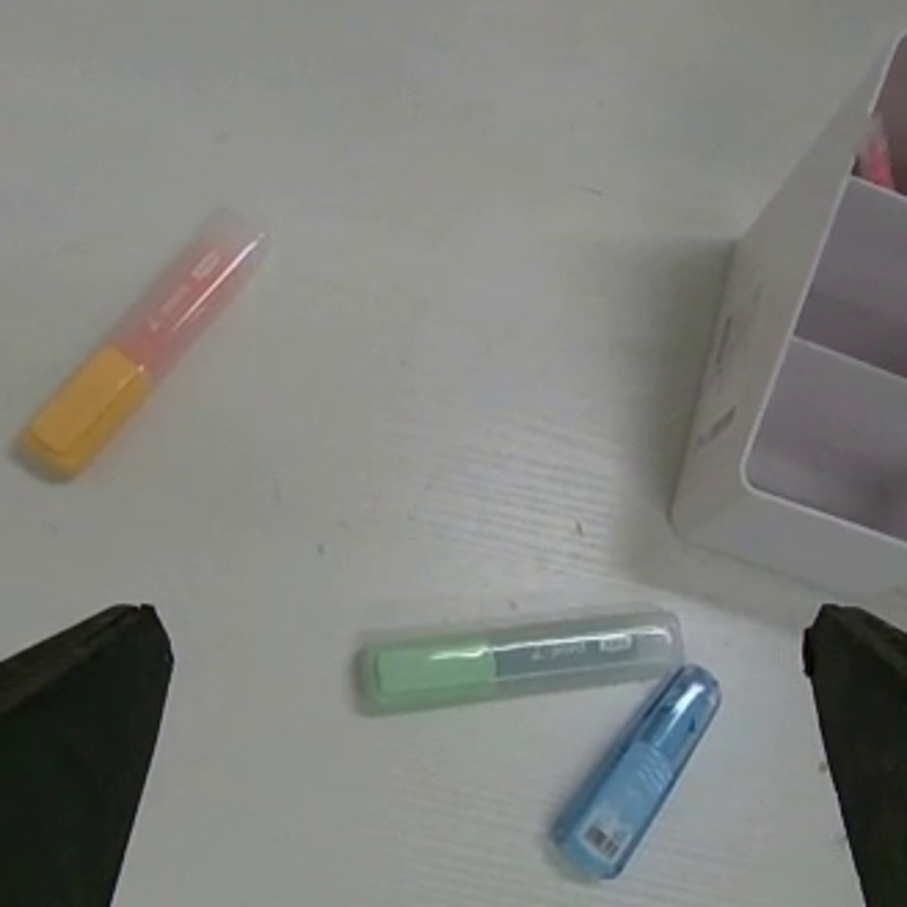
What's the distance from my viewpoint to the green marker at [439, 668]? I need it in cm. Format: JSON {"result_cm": 37.3}
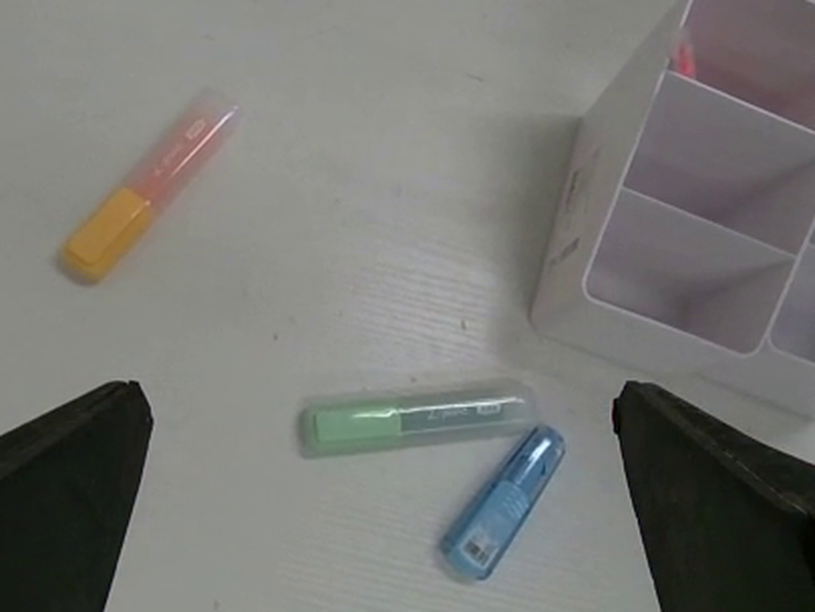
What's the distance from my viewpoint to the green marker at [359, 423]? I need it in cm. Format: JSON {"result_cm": 37.5}
